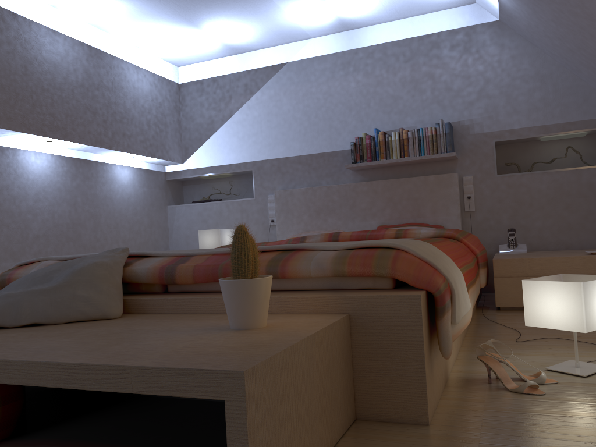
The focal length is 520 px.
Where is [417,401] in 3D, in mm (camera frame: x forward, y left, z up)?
(1425, -330, -492)

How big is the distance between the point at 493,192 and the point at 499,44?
1203 millimetres

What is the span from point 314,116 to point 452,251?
2.70m

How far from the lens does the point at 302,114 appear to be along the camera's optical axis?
190 inches

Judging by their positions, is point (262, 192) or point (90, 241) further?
point (262, 192)

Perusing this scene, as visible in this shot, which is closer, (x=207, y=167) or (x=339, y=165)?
(x=339, y=165)

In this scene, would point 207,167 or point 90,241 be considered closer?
point 90,241

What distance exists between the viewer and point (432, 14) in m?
4.38

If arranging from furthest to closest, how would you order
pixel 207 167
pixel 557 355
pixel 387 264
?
1. pixel 207 167
2. pixel 557 355
3. pixel 387 264

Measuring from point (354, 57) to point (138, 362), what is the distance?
4.11 m

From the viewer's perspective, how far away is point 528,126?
161 inches

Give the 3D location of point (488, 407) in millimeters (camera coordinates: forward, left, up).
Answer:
(1532, -566, -545)

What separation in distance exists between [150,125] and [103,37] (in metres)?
0.86

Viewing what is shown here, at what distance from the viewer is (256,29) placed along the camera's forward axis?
4.51 m

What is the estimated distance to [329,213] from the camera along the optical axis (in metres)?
4.61

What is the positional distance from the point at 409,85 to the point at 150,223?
2.78 meters

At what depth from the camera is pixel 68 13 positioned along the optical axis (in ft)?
13.1

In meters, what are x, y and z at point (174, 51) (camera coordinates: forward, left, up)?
(4.92, 1.18, 1.64)

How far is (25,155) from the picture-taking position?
384cm

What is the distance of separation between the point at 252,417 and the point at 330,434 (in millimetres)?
438

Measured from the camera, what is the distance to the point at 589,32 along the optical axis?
10.3 ft

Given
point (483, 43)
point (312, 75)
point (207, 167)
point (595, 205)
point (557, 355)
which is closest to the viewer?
point (557, 355)

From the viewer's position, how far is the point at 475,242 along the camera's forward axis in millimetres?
3255
